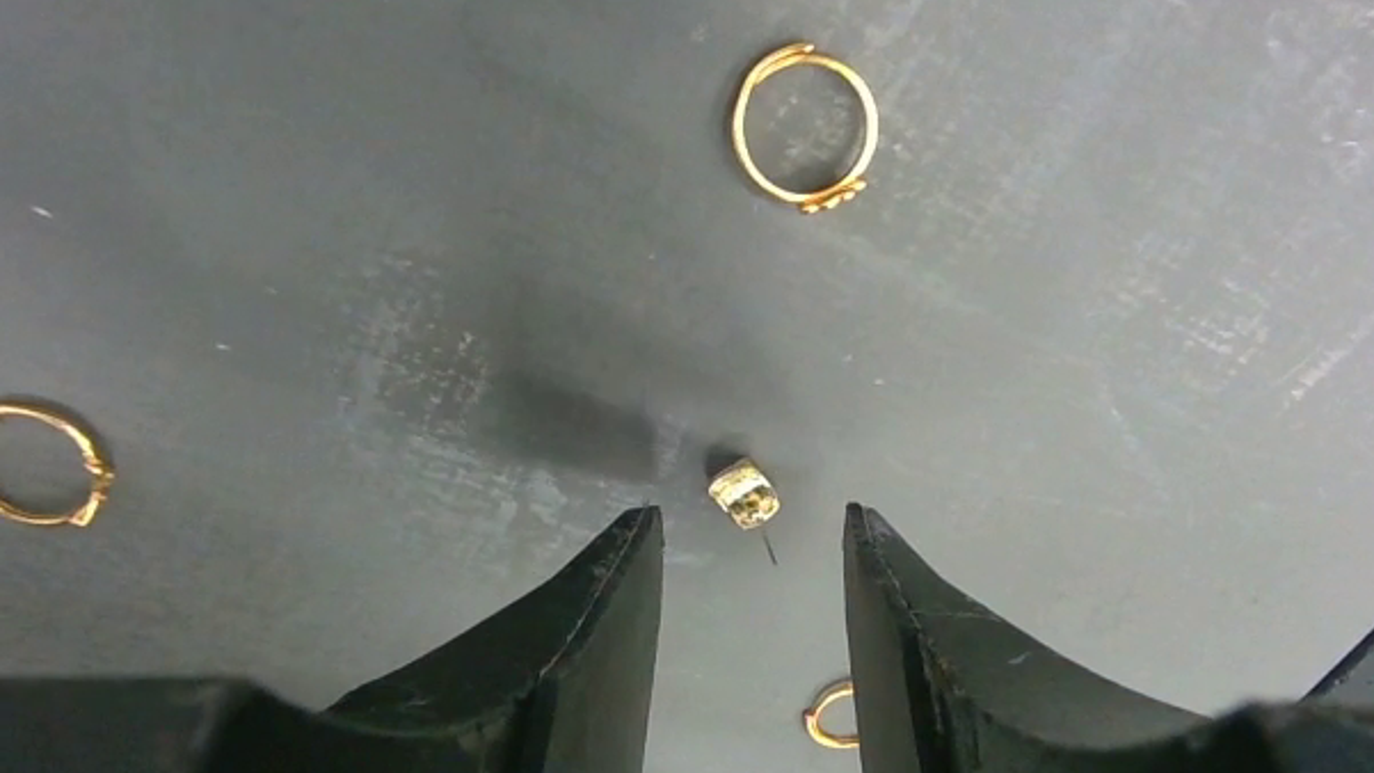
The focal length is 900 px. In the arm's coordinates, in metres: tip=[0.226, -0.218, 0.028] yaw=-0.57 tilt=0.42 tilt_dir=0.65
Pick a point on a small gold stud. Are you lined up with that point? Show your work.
Small gold stud: pixel (741, 488)
Spot straight below the gripper: (738, 486)
Offset right in the image ≈ 0.001 m
Offset up in the image ≈ 0.000 m
Image right, in the arm's axes = (cos(yaw), sin(yaw)) = (cos(-0.57), sin(-0.57)) = (0.842, -0.540)
Image up, in the arm's axes = (-sin(yaw), cos(yaw)) = (0.540, 0.842)
Move = offset right × image right + offset up × image up = 0.001 × (0.842, -0.540) + 0.000 × (0.540, 0.842) = (0.001, -0.001) m
Goal = tip + move = (0.226, -0.218) + (0.001, -0.001) = (0.227, -0.219) m
Length of the move = √(0.001² + (-0.001)²) = 0.001 m
Lined up (within 0.02 m)? 0.001 < 0.02, so yes
